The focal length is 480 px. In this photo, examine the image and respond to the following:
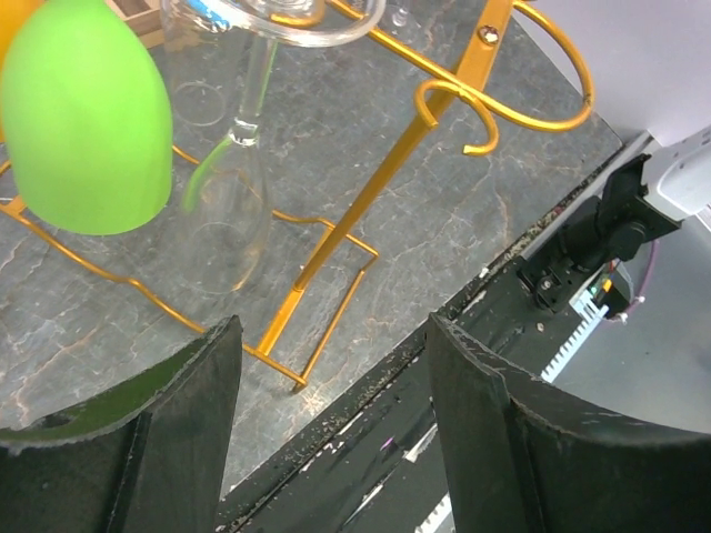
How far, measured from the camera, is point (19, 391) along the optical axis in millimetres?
376

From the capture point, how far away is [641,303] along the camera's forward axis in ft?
2.12

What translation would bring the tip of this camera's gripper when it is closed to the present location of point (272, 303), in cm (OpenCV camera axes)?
(-7.6, 1.8, 32.5)

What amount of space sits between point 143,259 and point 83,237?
5.6cm

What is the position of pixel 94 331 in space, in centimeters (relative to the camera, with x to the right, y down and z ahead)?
(-22.7, 5.7, 41.0)

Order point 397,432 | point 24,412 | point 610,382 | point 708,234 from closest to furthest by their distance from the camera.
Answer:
point 24,412
point 397,432
point 610,382
point 708,234

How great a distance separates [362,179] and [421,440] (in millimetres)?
293

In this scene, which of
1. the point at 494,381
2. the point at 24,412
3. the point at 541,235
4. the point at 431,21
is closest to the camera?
the point at 494,381

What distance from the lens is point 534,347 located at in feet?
1.84

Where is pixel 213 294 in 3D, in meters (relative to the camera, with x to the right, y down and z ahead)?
(-0.136, 0.027, 0.457)

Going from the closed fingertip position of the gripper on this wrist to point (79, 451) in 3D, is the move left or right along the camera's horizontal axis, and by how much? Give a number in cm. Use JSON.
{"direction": "left", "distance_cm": 2.5}

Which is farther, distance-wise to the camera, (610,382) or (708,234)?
(708,234)

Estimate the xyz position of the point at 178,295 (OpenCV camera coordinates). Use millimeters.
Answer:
(-166, 28, 445)

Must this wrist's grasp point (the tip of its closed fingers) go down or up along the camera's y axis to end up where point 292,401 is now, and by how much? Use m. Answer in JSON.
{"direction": "down", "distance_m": 0.107}

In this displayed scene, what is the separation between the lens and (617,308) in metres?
0.62

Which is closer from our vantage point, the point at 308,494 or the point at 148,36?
the point at 308,494

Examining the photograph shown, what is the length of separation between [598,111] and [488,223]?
37.8cm

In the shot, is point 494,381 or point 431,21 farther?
point 431,21

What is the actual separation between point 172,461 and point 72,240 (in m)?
0.42

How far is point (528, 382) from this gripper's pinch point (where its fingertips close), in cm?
6.8

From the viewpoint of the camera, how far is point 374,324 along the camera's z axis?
505 mm

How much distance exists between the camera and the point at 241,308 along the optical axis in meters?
0.46

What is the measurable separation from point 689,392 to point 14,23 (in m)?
0.76

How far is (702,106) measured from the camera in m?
0.72

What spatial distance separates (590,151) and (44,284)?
0.72m

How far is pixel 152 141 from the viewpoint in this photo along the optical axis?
0.23 m

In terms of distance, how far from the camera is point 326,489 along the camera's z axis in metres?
0.43
